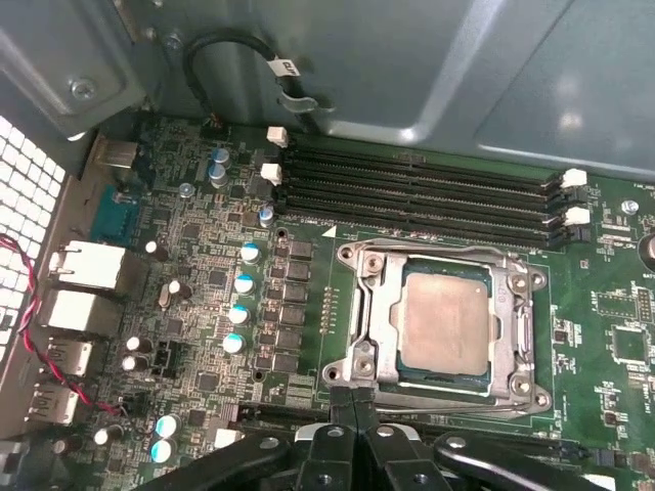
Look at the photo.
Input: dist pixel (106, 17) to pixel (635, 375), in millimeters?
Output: About 258 mm
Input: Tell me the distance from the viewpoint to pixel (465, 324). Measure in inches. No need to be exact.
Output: About 7 in
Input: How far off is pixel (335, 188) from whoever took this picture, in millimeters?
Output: About 202 mm
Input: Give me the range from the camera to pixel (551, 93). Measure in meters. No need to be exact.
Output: About 0.17 m
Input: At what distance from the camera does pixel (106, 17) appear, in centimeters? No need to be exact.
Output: About 13 cm
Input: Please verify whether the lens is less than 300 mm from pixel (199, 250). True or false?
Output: True
